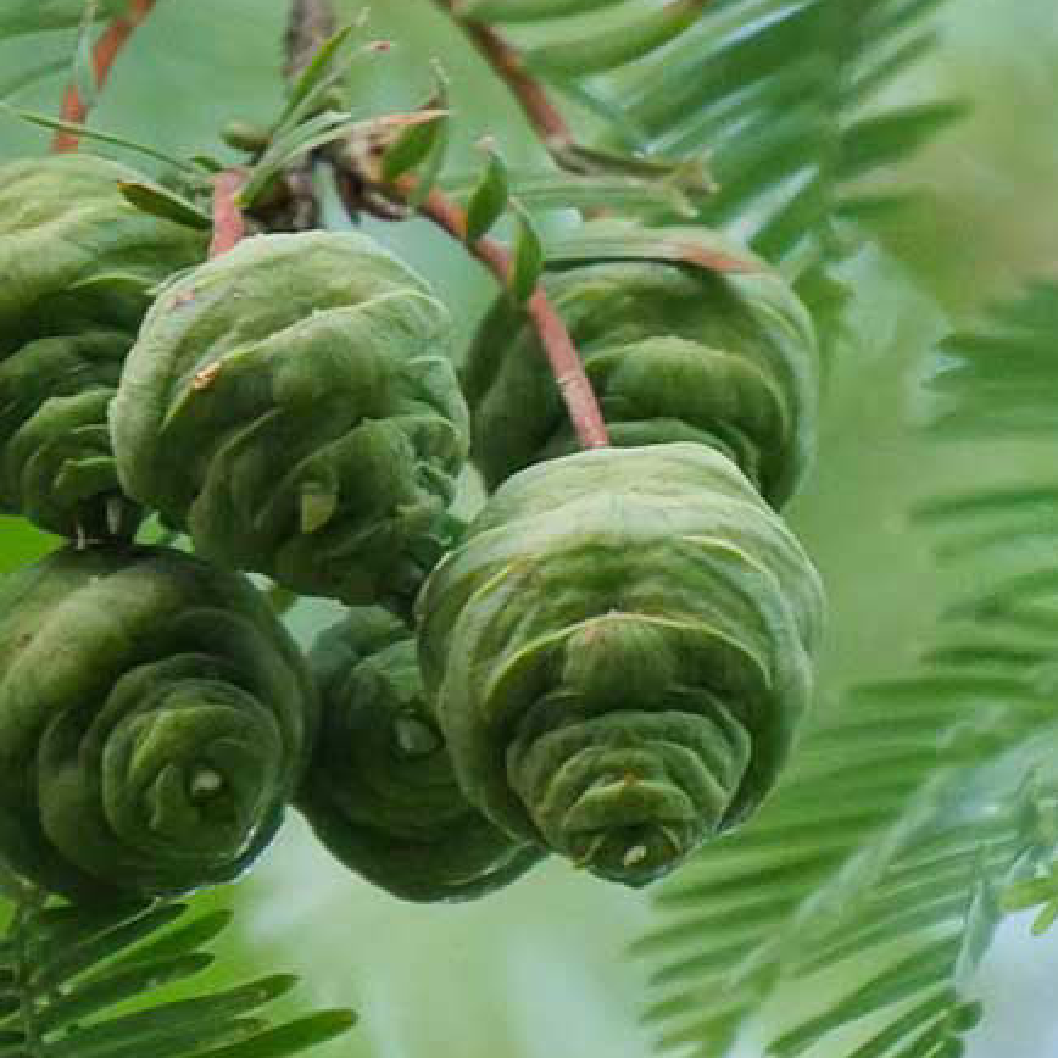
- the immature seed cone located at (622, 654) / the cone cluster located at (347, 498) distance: 1.5cm
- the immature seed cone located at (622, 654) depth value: 19.6cm
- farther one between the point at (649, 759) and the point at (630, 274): the point at (630, 274)
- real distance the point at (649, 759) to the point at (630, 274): 3.8cm
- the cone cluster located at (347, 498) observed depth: 20.2cm
